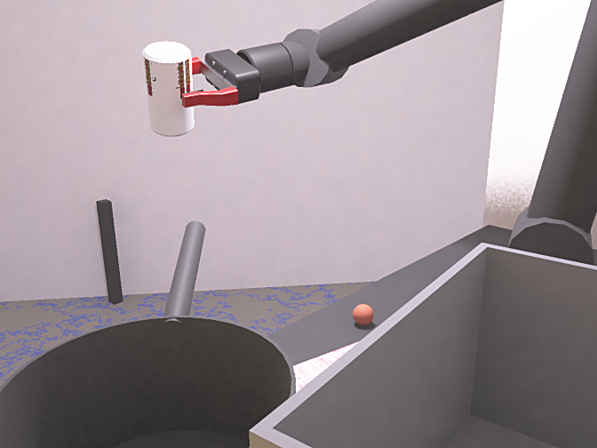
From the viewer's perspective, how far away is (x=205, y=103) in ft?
2.697

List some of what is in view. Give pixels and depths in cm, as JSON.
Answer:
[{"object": "can", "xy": [168, 87], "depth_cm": 79.4}, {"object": "ball", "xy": [362, 315], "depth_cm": 68.7}]

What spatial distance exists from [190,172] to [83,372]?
2391 millimetres

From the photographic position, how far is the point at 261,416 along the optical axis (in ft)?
1.551

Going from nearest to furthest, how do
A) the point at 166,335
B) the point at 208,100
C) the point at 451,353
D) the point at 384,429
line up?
the point at 384,429, the point at 451,353, the point at 166,335, the point at 208,100

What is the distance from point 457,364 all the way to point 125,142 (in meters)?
2.493

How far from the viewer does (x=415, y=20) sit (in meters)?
0.756

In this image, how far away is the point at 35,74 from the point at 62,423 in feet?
8.183

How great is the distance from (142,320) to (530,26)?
0.790 metres

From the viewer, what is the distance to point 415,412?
0.409 m

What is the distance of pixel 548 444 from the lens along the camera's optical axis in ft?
1.606

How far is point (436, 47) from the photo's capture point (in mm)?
2729

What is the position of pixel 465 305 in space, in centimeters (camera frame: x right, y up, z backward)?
(13.4, -6.5, -45.7)

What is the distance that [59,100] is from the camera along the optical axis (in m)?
2.628

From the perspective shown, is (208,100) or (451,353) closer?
(451,353)

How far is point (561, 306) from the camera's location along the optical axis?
452mm

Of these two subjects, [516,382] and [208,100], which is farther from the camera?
[208,100]

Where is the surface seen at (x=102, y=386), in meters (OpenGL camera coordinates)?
(-0.162, -0.134, -0.474)
